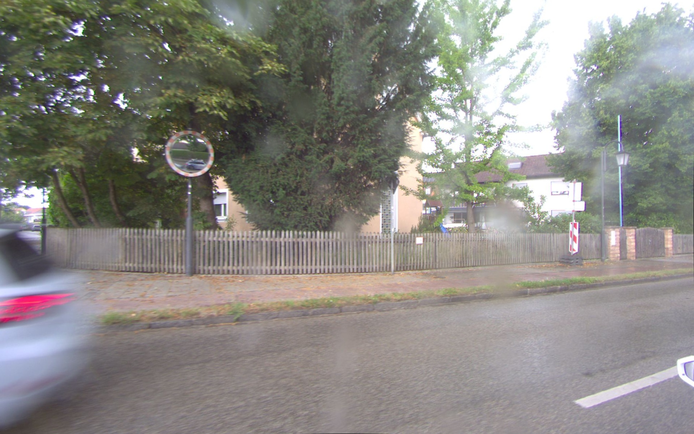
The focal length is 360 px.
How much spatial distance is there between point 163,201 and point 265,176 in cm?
536

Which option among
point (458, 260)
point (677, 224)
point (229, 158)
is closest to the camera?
point (229, 158)

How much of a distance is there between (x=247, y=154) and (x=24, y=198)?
11.9m

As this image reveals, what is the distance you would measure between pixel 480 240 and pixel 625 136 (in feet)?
49.6

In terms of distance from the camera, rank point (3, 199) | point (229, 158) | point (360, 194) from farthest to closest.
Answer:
point (3, 199) → point (360, 194) → point (229, 158)

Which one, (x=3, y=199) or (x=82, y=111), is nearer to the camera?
(x=82, y=111)

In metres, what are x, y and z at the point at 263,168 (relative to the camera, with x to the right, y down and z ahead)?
(-2.00, -1.14, 8.24)

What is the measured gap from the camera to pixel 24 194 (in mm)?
14097

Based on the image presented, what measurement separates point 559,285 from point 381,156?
500 centimetres

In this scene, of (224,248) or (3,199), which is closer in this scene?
(224,248)

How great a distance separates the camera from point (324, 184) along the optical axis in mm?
8861

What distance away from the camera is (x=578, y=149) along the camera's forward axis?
19.9 meters

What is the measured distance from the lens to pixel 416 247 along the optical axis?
9.82 metres

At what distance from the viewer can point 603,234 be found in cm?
1504

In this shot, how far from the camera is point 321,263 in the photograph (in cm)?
945

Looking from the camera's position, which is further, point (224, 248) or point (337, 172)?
point (337, 172)

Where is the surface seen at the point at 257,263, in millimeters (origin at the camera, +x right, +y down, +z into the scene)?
(-2150, 991, 8342)

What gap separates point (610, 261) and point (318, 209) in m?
11.0

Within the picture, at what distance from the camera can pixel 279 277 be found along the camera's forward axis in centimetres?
796

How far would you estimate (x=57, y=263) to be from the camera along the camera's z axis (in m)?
2.33

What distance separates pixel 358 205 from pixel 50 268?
7.33 metres

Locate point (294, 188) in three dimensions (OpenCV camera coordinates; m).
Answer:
(-1.37, -0.75, 8.86)

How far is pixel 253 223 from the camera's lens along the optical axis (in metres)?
9.62
